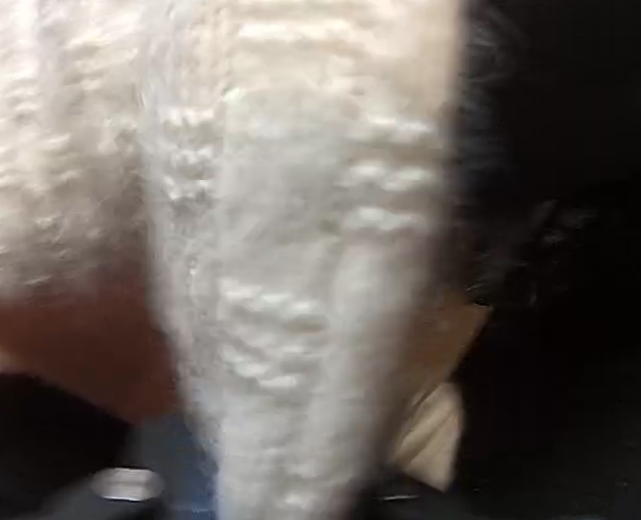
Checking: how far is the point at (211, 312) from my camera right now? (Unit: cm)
Approx. 7.8 centimeters.
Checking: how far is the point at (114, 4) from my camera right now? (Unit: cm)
Approx. 9.6 centimeters.
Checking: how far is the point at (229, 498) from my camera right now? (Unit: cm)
Approx. 8.1 centimeters.
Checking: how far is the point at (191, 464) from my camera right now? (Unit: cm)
Approx. 9.0 centimeters.
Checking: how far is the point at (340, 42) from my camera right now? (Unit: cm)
Approx. 5.9 centimeters.
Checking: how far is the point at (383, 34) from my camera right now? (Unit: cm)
Approx. 5.7 centimeters.
